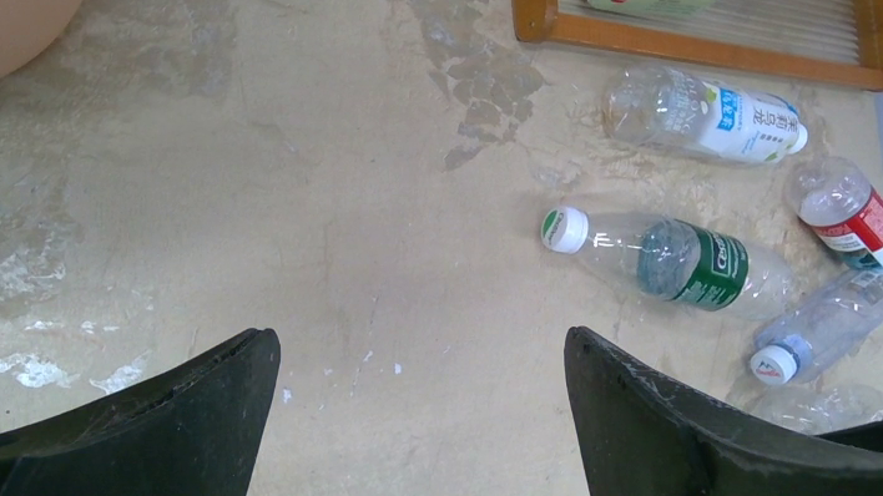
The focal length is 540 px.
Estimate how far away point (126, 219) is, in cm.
29.1
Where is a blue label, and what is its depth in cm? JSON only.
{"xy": [731, 100], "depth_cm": 42.1}
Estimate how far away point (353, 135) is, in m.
0.35
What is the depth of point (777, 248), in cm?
52.9
